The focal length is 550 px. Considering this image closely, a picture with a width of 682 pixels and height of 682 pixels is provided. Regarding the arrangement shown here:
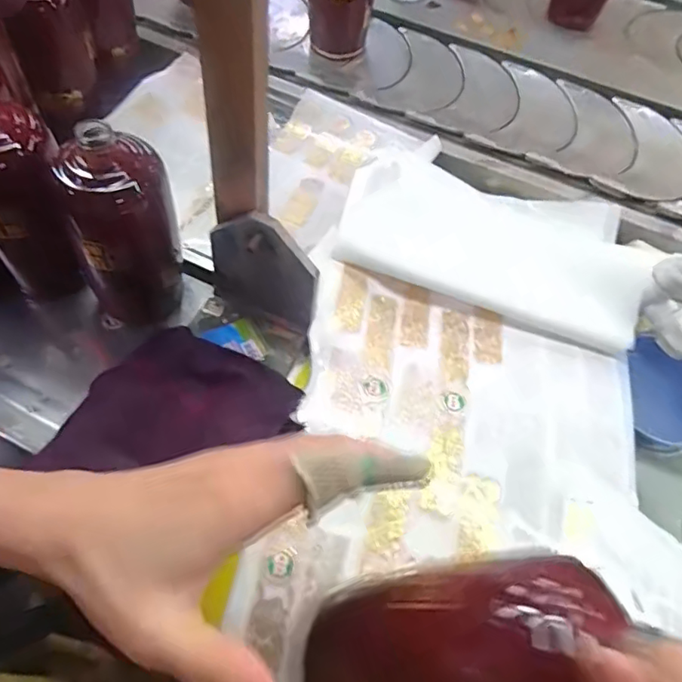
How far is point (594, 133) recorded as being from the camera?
0.66m

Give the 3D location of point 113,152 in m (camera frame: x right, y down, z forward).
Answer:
(-0.159, -0.132, 0.374)

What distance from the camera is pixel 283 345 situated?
0.51 m

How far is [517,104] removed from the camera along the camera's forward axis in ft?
2.21

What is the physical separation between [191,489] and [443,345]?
0.31 metres

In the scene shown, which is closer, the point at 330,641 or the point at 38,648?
the point at 330,641

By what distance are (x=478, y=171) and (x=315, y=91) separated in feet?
0.74

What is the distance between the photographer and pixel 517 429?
477 millimetres

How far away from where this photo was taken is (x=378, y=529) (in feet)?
1.41

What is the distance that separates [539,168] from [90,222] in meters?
0.49

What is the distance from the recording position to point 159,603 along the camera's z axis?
240 millimetres

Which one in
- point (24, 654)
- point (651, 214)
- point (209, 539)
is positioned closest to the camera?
point (209, 539)

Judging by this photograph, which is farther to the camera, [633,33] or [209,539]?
[633,33]

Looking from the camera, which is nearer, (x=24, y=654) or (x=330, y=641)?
(x=330, y=641)

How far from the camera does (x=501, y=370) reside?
0.50 metres

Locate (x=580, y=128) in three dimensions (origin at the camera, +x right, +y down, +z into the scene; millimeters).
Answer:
(301, -267, 663)

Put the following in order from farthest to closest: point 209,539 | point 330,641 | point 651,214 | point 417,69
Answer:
point 417,69
point 651,214
point 330,641
point 209,539

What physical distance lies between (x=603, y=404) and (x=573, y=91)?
0.44 metres

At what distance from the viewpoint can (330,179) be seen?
610 mm

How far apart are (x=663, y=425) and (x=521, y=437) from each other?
23.9 cm

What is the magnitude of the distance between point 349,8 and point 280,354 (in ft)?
1.50

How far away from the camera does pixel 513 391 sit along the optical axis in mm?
493

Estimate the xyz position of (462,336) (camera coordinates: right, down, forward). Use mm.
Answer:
(114, -6, 520)
